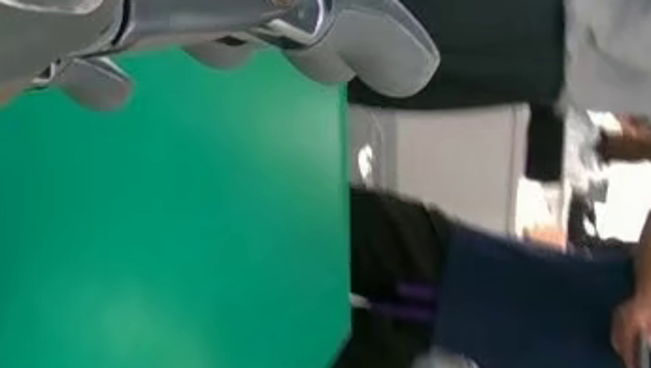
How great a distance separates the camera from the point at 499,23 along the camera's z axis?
1.188 metres

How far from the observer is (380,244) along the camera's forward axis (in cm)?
146.6

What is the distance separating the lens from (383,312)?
1463 millimetres

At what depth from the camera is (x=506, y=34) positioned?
1.193 metres

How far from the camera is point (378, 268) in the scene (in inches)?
57.64
